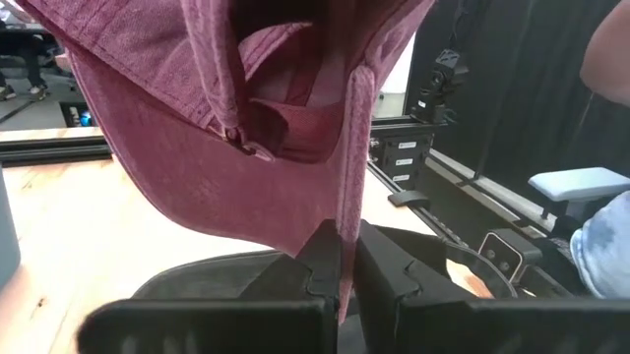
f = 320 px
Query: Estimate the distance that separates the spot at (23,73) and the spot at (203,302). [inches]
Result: 185.5
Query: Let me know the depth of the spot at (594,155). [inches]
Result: 64.5
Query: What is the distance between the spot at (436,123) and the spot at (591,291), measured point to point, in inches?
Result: 17.6
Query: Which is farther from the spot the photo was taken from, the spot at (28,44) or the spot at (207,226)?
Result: spot at (28,44)
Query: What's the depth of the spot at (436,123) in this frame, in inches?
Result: 29.1
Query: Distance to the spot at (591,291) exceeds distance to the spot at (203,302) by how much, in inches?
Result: 22.5
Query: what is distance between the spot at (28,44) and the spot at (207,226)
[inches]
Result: 179.6
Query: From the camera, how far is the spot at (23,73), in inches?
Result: 132.6
